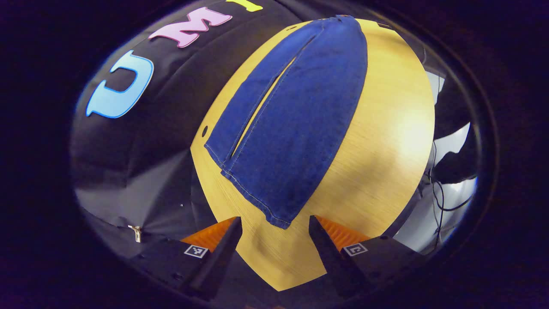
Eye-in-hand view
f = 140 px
How far does the camera sit from the light wooden table located at (386, 141)? Give it in millimetres. Just the number.
115

The spot at (201, 109) or the spot at (265, 246), farther from camera?
spot at (201, 109)

What depth does the camera see the spot at (269, 231) at? Give it in millimetres. Just the number.
175

how much farther is the spot at (158, 131) compared to the spot at (288, 147)
Give it in millimetres. Just the number.
201

The light wooden table located at (386, 141) and the spot at (158, 131): distance? Give it in millimetres. Just the number.
674

